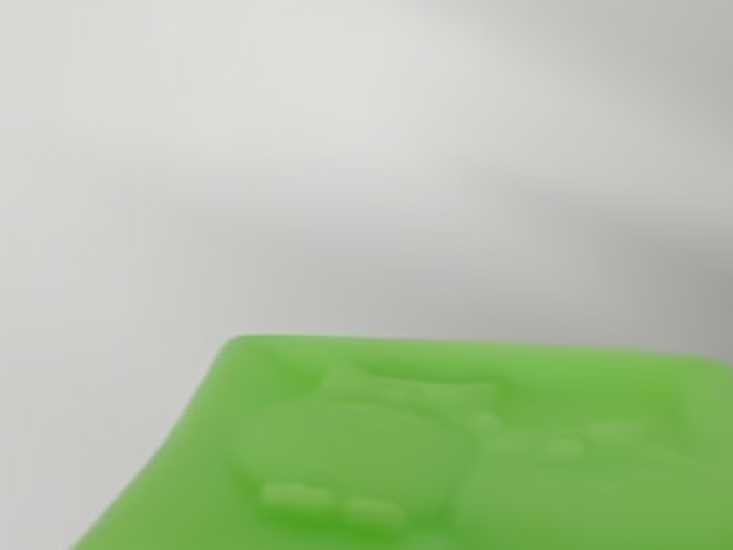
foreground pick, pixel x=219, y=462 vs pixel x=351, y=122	Pixel x=219, y=462.
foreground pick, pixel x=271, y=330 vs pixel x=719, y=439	Pixel x=719, y=439.
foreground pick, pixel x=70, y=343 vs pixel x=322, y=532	Pixel x=322, y=532.
